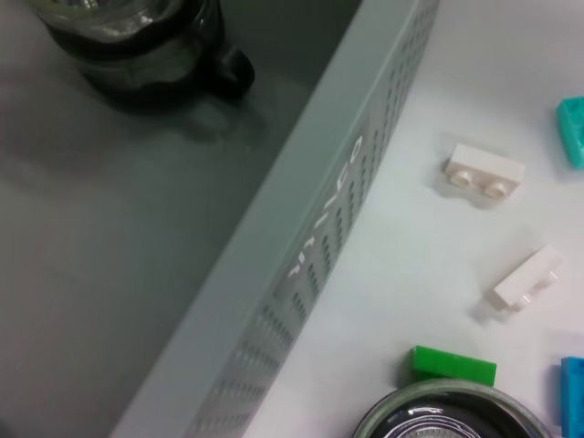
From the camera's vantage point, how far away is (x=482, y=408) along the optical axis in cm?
21.4

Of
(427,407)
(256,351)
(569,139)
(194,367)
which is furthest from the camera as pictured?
(569,139)

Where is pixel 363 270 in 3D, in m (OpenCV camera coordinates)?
(0.035, 0.022, 0.255)

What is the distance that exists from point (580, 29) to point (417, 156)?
0.108 m

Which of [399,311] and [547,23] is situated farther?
[547,23]

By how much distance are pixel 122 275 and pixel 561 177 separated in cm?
21.0

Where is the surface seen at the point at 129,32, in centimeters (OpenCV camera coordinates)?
(-6.3, -7.7, 22.5)

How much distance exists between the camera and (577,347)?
0.237 meters

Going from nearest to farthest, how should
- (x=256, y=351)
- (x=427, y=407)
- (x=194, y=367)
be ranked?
(x=194, y=367), (x=256, y=351), (x=427, y=407)

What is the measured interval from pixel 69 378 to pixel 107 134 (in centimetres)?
12.0

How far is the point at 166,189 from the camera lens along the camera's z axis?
0.898ft

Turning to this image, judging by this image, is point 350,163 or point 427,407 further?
point 427,407

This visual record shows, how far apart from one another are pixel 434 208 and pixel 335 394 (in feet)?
0.317

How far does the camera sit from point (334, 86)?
0.104 m

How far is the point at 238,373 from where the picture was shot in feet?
0.490

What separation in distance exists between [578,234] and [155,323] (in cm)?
19.5

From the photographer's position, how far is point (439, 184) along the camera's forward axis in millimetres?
265

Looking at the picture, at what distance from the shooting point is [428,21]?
0.226m

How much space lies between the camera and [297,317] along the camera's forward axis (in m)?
0.200

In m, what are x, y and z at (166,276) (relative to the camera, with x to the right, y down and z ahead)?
(-0.056, 0.025, 0.260)

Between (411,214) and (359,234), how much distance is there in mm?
26

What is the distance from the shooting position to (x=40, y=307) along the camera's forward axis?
26.0 cm

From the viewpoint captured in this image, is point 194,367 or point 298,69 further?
point 298,69
